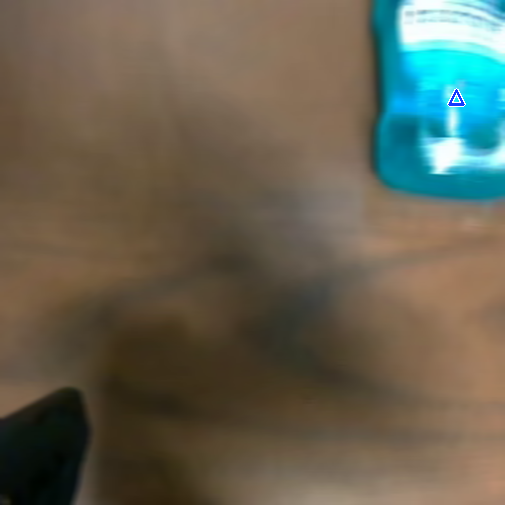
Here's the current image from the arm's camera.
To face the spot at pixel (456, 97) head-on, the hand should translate 7 cm to the right and 4 cm up.
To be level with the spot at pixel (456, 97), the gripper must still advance 15 cm.
